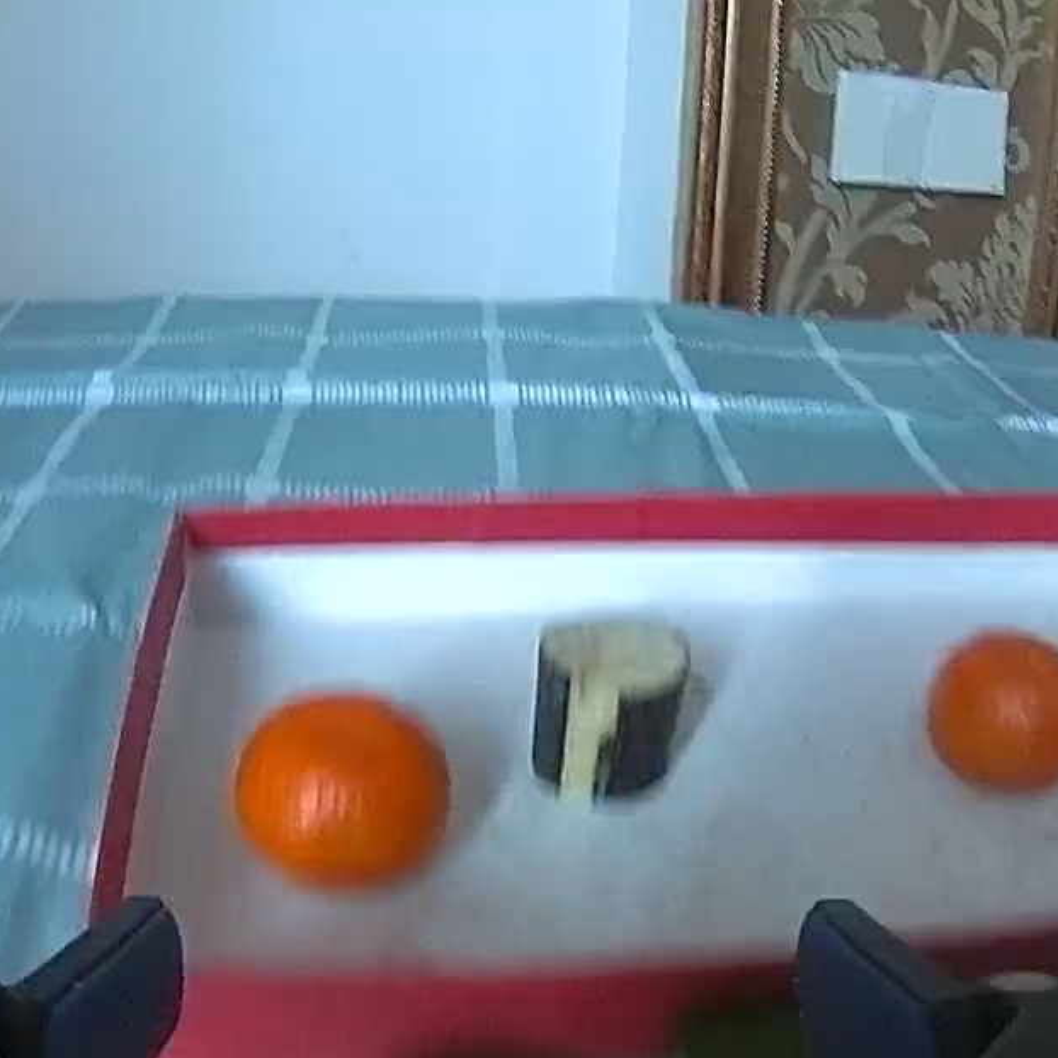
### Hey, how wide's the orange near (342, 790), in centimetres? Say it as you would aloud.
Four centimetres.

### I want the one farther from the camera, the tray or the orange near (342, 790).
The tray.

